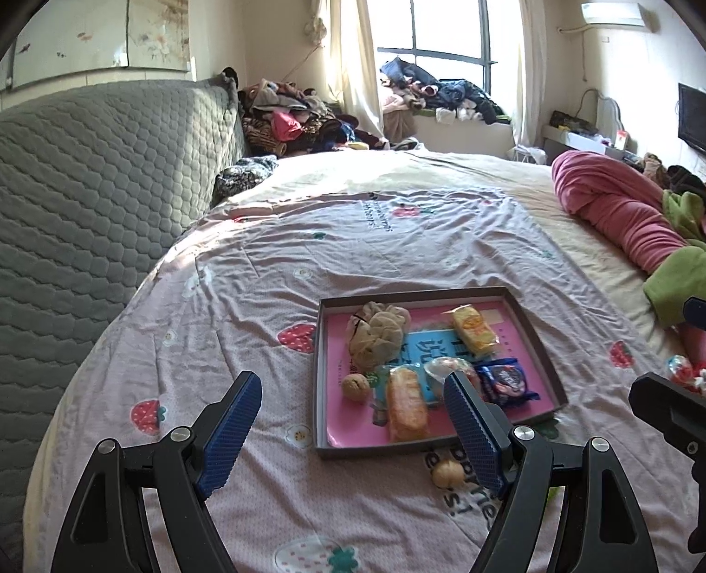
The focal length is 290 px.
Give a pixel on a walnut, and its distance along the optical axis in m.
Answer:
(355, 387), 0.310 m

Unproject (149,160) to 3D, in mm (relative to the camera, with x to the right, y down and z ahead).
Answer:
(-615, -391, 646)

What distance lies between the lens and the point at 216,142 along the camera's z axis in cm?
105.1

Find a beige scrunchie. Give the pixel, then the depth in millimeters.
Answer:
(378,329), 366 millimeters

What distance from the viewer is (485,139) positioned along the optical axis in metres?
2.369

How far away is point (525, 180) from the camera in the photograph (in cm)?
107.1

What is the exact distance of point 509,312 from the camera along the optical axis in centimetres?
41.1

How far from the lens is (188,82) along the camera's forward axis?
1006 mm

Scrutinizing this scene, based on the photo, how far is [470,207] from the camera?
746 mm

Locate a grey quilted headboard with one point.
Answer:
[81,190]

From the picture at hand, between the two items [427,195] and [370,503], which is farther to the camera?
[427,195]

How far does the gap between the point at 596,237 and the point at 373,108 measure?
6.773 feet

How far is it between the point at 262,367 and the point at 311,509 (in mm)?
203

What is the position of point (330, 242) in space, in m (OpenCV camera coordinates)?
(-0.048, -0.093, 0.601)

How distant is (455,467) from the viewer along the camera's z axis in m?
0.229

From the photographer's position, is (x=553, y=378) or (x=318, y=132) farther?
(x=318, y=132)

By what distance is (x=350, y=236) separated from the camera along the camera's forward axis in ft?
2.056

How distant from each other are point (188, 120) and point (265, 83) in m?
0.959

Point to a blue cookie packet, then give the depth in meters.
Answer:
(505,380), 0.295 meters

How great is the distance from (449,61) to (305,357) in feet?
11.755

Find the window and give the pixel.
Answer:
[449, 23]

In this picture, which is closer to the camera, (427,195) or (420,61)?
(427,195)

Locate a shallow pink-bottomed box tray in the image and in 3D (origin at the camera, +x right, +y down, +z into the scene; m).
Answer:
(530, 334), at (0.259, 0.068, 0.355)
